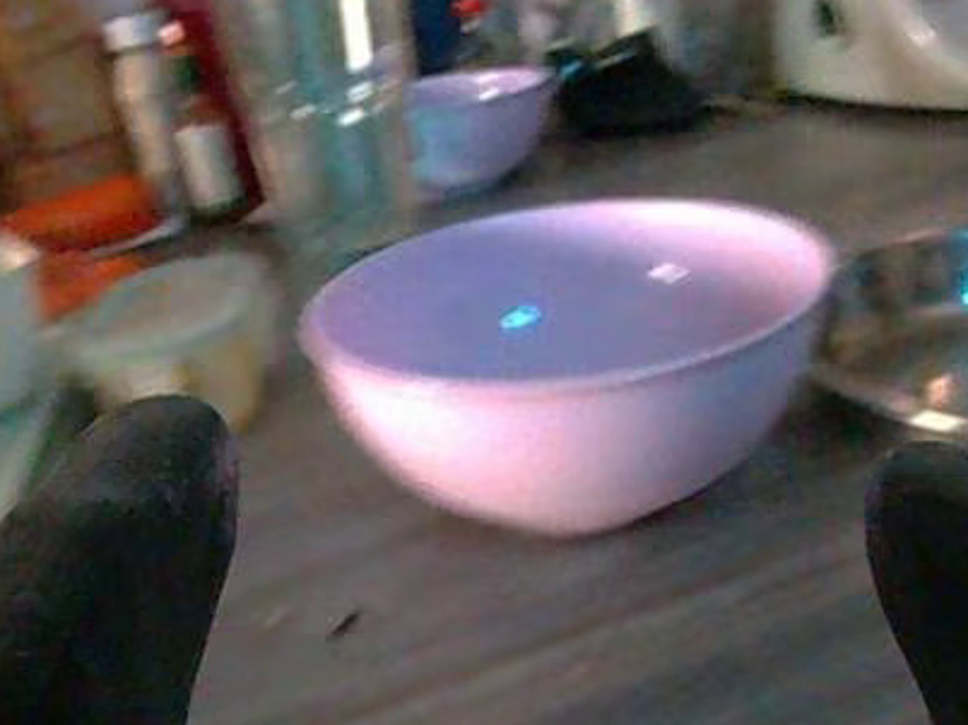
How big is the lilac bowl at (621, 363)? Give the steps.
Real size ≈ 12.4 cm
Edges: (326, 393), (810, 345)
Size in the image = √((810 − 326)² + (393 − 345)²) = 486 px
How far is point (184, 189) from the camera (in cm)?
66.8
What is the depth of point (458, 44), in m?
0.718
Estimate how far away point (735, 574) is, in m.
0.250
